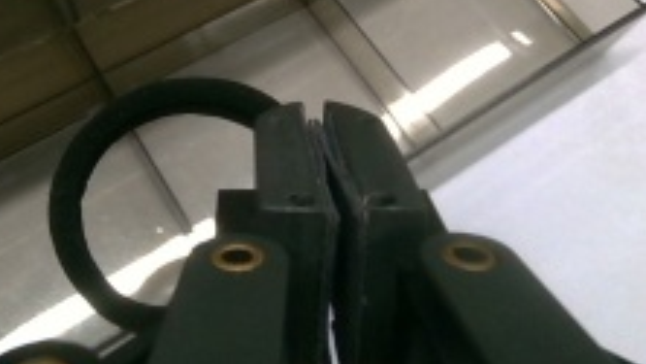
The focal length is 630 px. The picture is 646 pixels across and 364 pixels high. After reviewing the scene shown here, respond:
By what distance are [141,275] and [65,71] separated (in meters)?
0.07

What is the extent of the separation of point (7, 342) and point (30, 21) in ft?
0.27

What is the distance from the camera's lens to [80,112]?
0.18 meters

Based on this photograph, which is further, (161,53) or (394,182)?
(161,53)

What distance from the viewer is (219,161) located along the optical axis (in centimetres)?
18.4

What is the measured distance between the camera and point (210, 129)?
0.612 feet

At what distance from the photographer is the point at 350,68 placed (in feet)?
0.66

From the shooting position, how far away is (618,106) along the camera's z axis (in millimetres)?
213

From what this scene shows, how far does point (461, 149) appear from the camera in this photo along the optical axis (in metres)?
0.20

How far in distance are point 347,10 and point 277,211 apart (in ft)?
0.48

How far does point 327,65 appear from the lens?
200 mm

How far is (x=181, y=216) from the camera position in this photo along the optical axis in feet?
0.57

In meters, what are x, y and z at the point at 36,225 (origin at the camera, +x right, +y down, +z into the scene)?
(-0.079, 0.012, 0.168)

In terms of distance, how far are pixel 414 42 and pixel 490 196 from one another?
0.180 feet

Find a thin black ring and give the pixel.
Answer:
[65,214]

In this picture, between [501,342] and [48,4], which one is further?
[48,4]

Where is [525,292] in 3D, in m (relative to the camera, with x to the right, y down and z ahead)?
(0.020, 0.011, 0.067)

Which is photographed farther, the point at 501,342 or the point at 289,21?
the point at 289,21
